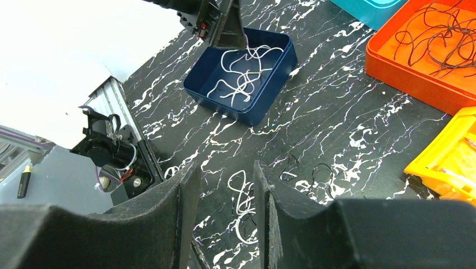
### How far am I from the yellow tray located at x=448, y=154, measured at the fingertips?
13 inches.

### Which way should I jog the tool to line it up with the orange tray located at x=447, y=92, left or right?
Right.

### How far across, left or right, is the blue tray located at x=247, y=112 from the jaws?
Right by 1 inch.

### How far does the TCP still need to travel forward to reach the level of the orange tray located at x=447, y=92?
7 inches.

### With 20 inches more along my pointing direction, would I still be short of the blue tray located at x=247, y=112?
Nope.

